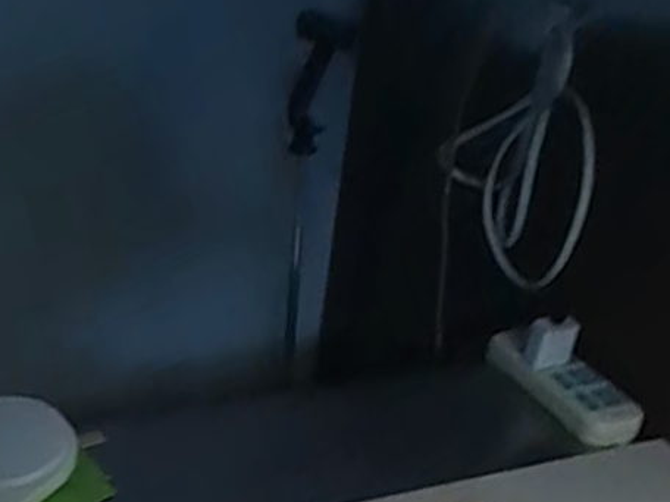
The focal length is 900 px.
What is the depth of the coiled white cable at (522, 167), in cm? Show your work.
Edge pixels: (546, 33), (553, 282)
Physical span: about 29.5 cm
Apparent span = sqrt((553 - 546)^2 + (282 - 33)^2) = 249 px
Distance from the camera = focal length * physical span / apparent span = 900 * 29.5 / 249 = 106.6 cm
